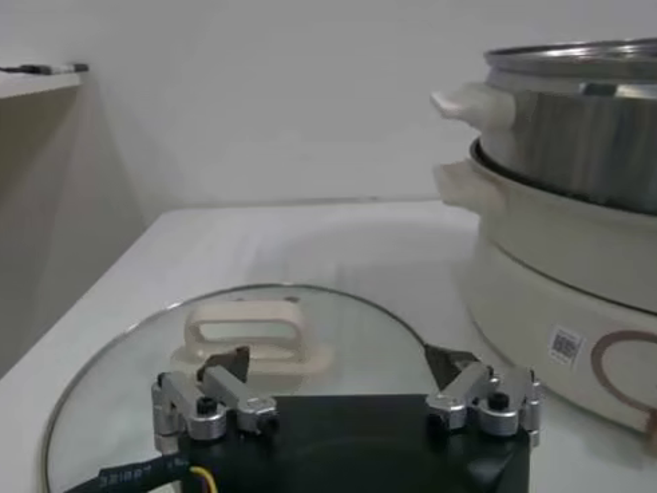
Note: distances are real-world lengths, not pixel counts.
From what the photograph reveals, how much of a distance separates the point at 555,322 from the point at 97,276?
730 millimetres

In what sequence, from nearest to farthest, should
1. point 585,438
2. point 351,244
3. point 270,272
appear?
point 585,438 < point 270,272 < point 351,244

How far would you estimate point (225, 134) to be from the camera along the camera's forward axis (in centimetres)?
65.4

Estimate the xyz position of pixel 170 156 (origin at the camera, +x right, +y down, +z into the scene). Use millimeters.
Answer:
(-244, -139, 670)

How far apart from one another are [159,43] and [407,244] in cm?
43.8

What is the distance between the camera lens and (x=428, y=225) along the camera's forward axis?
0.593m

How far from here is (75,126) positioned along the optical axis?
0.654 m

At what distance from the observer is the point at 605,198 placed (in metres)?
0.237

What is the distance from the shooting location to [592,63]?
0.222 meters

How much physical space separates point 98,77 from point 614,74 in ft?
2.116

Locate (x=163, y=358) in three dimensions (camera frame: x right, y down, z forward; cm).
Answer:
(-13.8, 9.4, 36.3)

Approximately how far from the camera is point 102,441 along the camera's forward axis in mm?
288

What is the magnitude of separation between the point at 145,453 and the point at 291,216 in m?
0.408

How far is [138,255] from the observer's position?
0.550 meters

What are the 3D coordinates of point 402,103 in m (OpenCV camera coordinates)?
(0.104, -0.202, 0.628)

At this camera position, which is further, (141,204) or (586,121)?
(141,204)

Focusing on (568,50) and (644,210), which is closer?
(644,210)

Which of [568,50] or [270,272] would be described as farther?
[270,272]

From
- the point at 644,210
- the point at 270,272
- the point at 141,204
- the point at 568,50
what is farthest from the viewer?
the point at 141,204

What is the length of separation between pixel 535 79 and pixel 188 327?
0.267m

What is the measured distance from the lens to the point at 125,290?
47.1cm

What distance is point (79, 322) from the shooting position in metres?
0.419

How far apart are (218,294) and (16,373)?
18.4 cm
